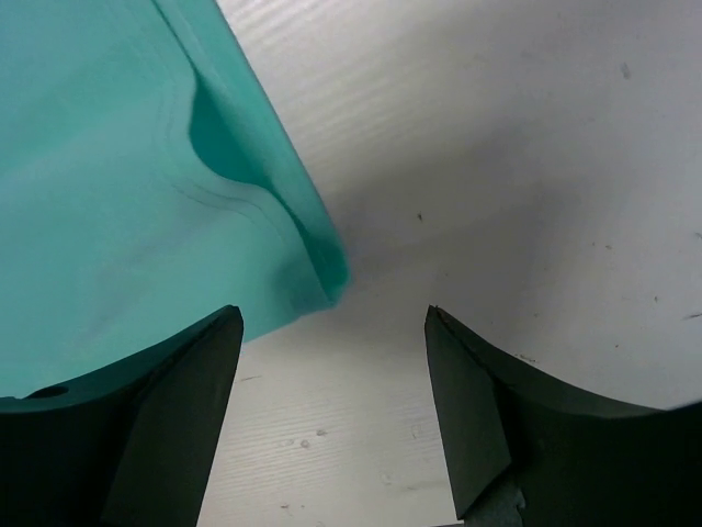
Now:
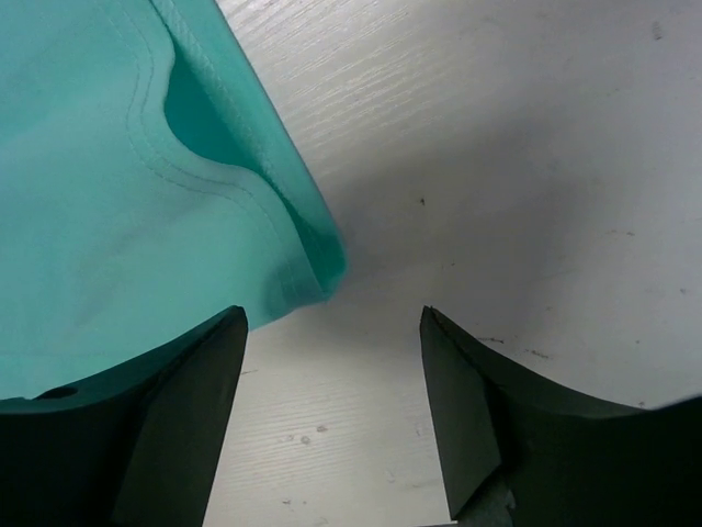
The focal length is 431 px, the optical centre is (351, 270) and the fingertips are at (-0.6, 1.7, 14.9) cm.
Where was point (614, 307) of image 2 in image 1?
[596, 314]
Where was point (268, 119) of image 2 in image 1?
[279, 141]
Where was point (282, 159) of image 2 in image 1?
[291, 178]
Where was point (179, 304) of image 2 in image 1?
[189, 312]
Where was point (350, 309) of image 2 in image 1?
[353, 315]
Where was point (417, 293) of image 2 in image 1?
[417, 299]
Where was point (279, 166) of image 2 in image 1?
[288, 184]
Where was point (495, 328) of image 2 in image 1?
[489, 333]
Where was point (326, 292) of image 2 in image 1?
[331, 300]
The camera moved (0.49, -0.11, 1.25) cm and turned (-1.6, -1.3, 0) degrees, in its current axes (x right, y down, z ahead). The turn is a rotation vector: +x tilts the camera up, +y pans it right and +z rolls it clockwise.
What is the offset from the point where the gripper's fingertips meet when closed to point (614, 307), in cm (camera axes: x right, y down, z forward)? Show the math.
Same point in image 1: (596, 314)
Lens distortion: small
Corrected for the turn = (596, 314) rotated by (1.6, 1.3, 0) degrees = (608, 302)
Disparity in x = 608 - 614 = -6 px, too small to triangulate
Depth: about 15.7 cm
Right of the camera = (x - centre x) * depth / focal length = (614 - 351) * 15.7 / 431 = 9.6 cm
Down from the camera = (y - centre y) * depth / focal length = (307 - 270) * 15.7 / 431 = 1.3 cm
From the fingertips = (right, down, depth) - fingertips = (9.6, 1.3, 15.7) - (-0.6, 1.7, 14.9) = (10.2, -0.4, 0.8) cm
If I closed now, would that point be between the fingertips? no
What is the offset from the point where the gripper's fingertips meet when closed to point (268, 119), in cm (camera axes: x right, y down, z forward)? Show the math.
Same point in image 1: (279, 141)
Lens distortion: small
Corrected for the turn = (279, 141) rotated by (1.6, 1.3, 0) degrees = (288, 128)
Disparity in x = 288 - 268 = 20 px
Pixels from centre = 288 - 351 = -63 px
Depth = (focal length * move right - pixels from centre * move ahead) / disparity = (431 * 0.49 - (-63) * 1.25) / 20 = (211.19 - (-78.75)) / 20 = 289.94 / 20 = 14.5 cm
Right of the camera = (x - centre x) * depth / focal length = (268 - 351) * 14.5 / 431 = -2.8 cm
Down from the camera = (y - centre y) * depth / focal length = (119 - 270) * 14.5 / 431 = -5.1 cm
From the fingertips = (right, down, depth) - fingertips = (-2.8, -5.1, 14.5) - (-0.6, 1.7, 14.9) = (-2.2, -6.8, -0.4) cm
If I closed now, would that point be between the fingertips? no
